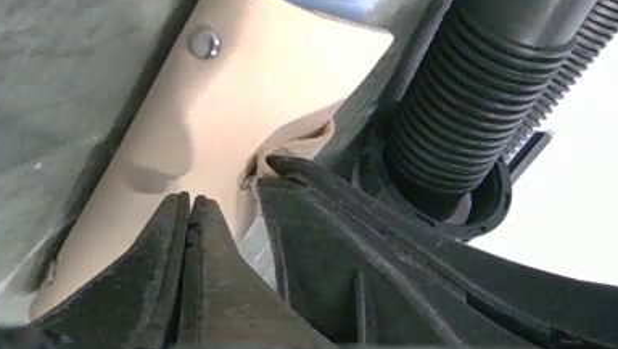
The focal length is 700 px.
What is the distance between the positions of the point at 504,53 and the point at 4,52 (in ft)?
0.616

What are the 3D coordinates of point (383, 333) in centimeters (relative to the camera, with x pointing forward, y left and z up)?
(19.4, -1.9, -4.3)

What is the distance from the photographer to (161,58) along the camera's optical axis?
149mm

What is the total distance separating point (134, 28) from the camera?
13.4 centimetres

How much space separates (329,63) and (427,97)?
0.422ft

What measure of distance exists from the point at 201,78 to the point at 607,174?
0.817 m

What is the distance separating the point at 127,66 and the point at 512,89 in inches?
6.54

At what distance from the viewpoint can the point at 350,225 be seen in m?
0.184

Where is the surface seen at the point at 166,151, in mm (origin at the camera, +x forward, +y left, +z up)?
(154, 32, 5)

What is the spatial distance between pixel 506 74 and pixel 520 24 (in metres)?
0.021

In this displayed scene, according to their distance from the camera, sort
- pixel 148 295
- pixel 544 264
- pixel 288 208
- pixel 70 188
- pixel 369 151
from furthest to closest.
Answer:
pixel 544 264, pixel 369 151, pixel 288 208, pixel 70 188, pixel 148 295

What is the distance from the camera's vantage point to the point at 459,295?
0.643 feet

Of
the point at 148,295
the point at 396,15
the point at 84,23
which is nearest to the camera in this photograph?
the point at 148,295

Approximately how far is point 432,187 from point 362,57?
0.147m

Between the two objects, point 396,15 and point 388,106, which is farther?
point 388,106

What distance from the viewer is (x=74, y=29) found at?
12.1 centimetres

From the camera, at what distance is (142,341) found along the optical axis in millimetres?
75

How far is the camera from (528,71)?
25.8cm

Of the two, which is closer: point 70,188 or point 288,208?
point 70,188

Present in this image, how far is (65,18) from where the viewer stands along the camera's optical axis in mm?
116

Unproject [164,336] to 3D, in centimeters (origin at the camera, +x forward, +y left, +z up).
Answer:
(7.7, 1.6, -1.8)

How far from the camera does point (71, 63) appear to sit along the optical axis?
0.126 m

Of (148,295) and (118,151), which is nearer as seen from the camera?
(148,295)
